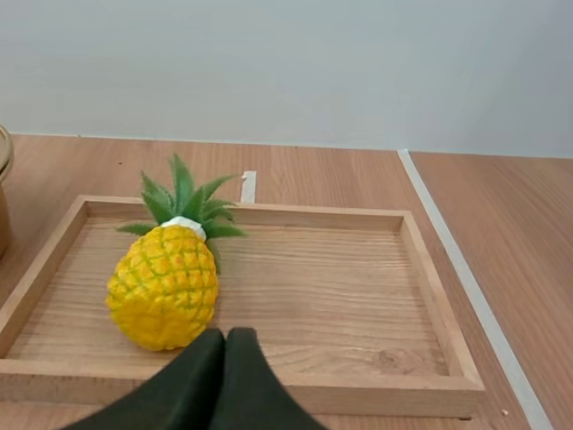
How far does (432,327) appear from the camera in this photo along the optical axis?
10.71 inches

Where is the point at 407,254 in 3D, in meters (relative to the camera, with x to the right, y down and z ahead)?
(0.089, 0.029, 0.326)

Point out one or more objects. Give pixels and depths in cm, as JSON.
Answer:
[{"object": "shallow wooden tray", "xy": [389, 396], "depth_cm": 22.2}, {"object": "knobbly yellow pineapple", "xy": [164, 286], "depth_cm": 21.4}]

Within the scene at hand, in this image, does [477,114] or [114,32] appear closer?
[114,32]

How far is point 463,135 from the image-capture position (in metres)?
0.482

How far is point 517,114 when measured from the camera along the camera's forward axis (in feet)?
1.545

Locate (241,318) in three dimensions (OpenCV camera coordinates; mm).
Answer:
(-27, 63, 269)

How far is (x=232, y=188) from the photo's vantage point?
406 mm

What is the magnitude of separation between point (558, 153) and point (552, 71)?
0.098m

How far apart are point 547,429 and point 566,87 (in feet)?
1.191

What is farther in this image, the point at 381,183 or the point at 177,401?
the point at 381,183

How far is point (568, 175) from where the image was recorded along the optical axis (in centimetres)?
46.6

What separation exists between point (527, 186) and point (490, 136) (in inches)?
2.90

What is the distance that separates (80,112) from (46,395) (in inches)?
12.65

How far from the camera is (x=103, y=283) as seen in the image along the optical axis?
0.941 feet

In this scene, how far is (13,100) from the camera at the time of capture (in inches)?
17.60

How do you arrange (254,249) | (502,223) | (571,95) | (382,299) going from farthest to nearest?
(571,95) > (502,223) > (254,249) > (382,299)

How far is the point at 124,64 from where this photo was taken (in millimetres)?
430
